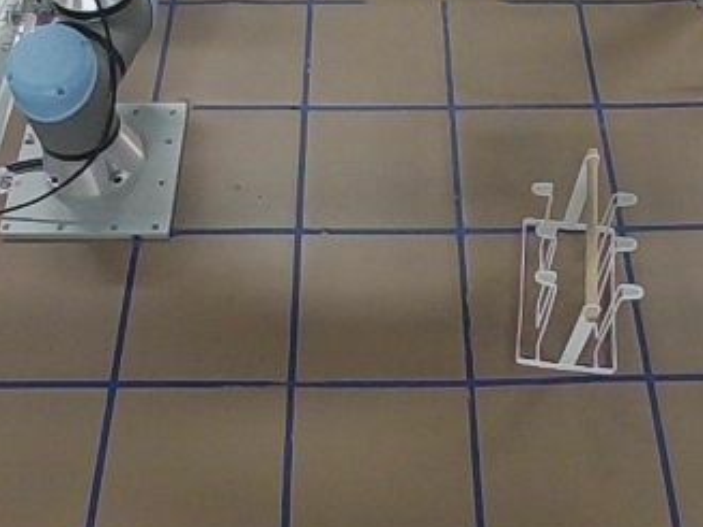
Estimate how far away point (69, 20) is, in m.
1.066
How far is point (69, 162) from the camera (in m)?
1.137
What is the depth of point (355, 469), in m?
1.005
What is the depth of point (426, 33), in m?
1.377
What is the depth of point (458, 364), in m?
1.071
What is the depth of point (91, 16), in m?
1.065
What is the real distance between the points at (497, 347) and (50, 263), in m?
0.653
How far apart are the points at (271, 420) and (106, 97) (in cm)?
49.3
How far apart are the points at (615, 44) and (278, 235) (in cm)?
67.5
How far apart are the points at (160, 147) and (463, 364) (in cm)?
58.2
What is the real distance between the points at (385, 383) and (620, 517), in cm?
33.5
